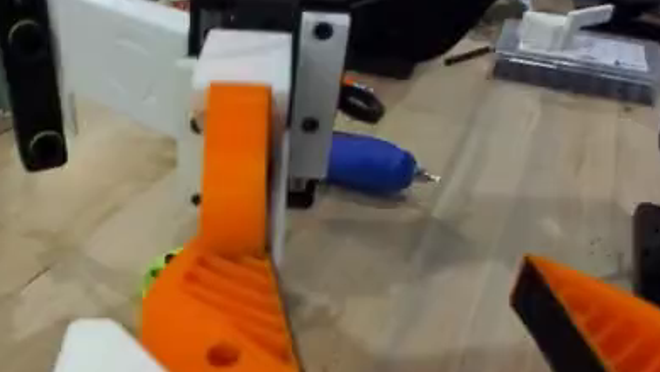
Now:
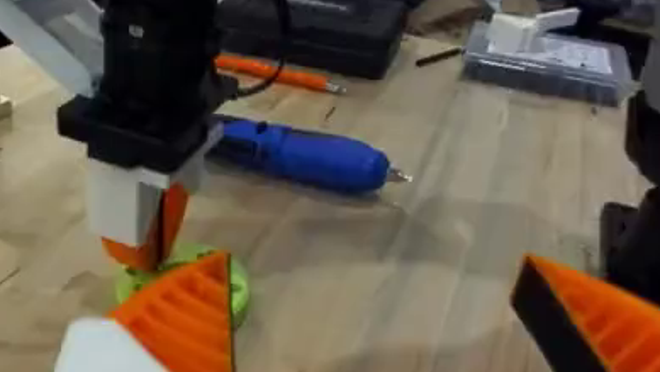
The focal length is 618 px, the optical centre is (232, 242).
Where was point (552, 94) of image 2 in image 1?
[585, 92]
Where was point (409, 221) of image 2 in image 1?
[435, 222]
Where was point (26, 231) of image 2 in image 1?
[54, 230]
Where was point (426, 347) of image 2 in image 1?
[452, 348]
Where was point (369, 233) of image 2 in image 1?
[394, 233]
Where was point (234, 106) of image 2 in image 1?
hidden
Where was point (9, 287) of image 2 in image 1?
[38, 285]
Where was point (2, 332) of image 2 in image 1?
[31, 328]
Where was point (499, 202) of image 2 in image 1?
[529, 203]
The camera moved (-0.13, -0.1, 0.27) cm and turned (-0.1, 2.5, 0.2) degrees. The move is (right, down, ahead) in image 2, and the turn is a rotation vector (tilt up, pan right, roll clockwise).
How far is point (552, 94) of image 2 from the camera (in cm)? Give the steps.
Same point in image 1: (585, 92)
Lens distortion: small
With the camera's turn undone = (585, 92) rotated by (0.1, -2.5, -0.2) degrees = (550, 93)
Parallax in x = 550 - 552 = -2 px, too small to triangulate
Depth ≈ 77.1 cm
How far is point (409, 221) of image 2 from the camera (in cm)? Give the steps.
Same point in image 1: (435, 222)
Lens distortion: small
With the camera's turn undone = (435, 222) rotated by (0.1, -2.5, -0.2) degrees = (405, 221)
Parallax in x = 405 - 409 = -4 px, too small to triangulate
Depth ≈ 52.2 cm
